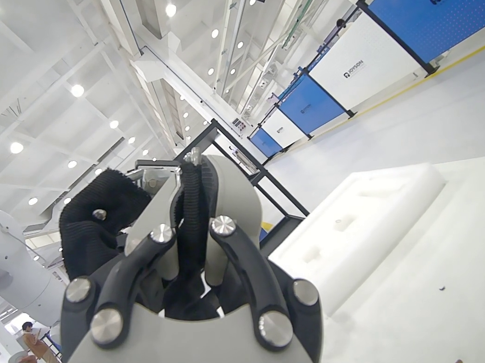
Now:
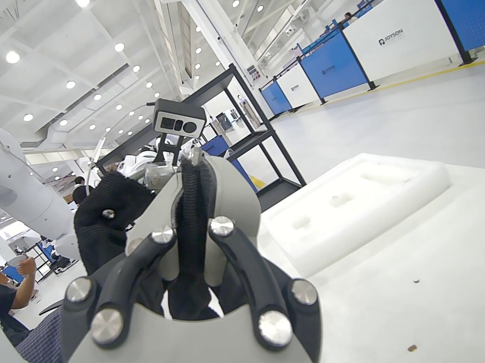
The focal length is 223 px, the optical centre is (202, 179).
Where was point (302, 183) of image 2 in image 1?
[307, 215]
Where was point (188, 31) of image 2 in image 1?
[174, 101]
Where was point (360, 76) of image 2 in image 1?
[336, 107]
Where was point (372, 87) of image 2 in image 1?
[351, 115]
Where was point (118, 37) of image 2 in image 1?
[112, 116]
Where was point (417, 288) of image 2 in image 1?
[445, 295]
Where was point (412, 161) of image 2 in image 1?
[400, 169]
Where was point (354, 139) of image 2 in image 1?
[348, 164]
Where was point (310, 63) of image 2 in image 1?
[288, 106]
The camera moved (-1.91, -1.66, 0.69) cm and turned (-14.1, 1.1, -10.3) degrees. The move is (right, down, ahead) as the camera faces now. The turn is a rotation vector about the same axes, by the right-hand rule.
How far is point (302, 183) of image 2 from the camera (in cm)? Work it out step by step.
Same point in image 1: (307, 215)
Lens distortion: small
Without the rotation = (307, 215) rotated by (14.1, -1.1, 10.3) degrees = (297, 177)
Parallax in y = 177 − 183 = -6 px, too small to triangulate
Depth by eye ≈ 104.6 cm
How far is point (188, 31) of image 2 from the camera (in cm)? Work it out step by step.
Same point in image 1: (174, 101)
Lens distortion: small
Without the rotation = (174, 101) rotated by (14.1, -1.1, 10.3) degrees = (187, 27)
Parallax in y = 27 − 31 = -4 px, too small to triangulate
Depth by eye ≈ 411.8 cm
